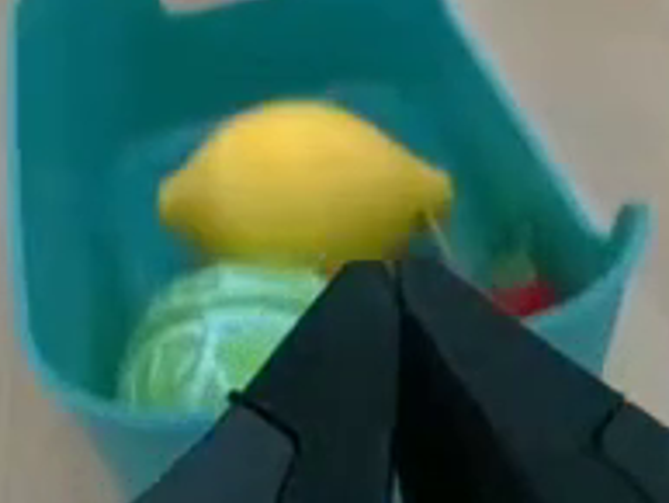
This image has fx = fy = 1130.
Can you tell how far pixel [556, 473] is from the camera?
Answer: 6.7 cm.
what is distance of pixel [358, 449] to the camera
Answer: 6.9 cm.
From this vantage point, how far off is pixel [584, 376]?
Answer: 8.1 cm.
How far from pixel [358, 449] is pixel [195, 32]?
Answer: 21.7 cm.
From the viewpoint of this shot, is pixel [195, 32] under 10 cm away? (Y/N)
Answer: N.
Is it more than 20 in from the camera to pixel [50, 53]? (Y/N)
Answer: N.
